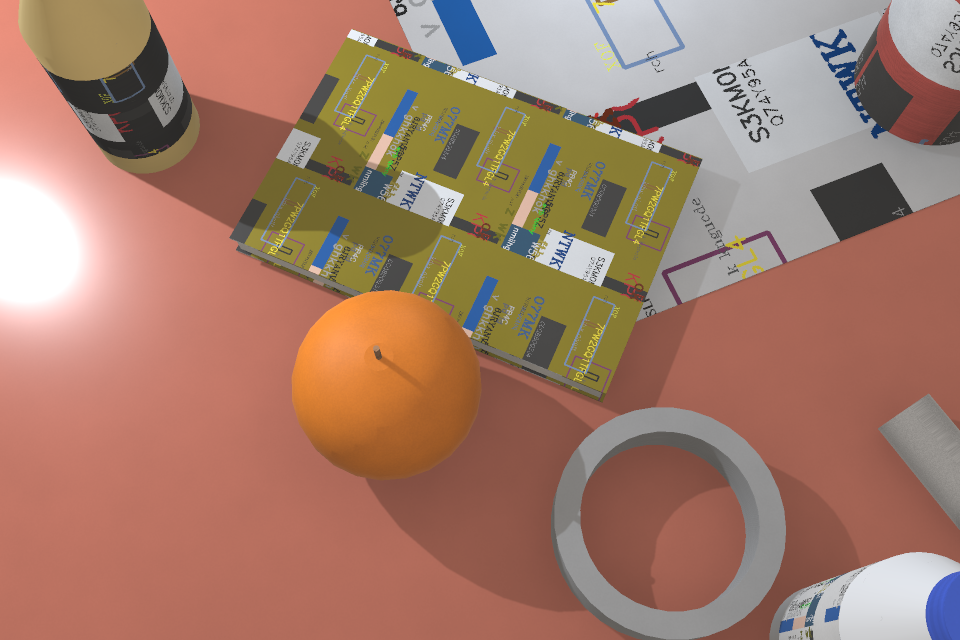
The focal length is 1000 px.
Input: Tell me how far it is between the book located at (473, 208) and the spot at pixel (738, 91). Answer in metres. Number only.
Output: 0.160
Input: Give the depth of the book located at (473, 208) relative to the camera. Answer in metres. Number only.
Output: 0.486
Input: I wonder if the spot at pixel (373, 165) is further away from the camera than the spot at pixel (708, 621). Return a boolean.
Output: True
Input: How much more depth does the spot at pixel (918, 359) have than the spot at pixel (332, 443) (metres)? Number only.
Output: 0.071
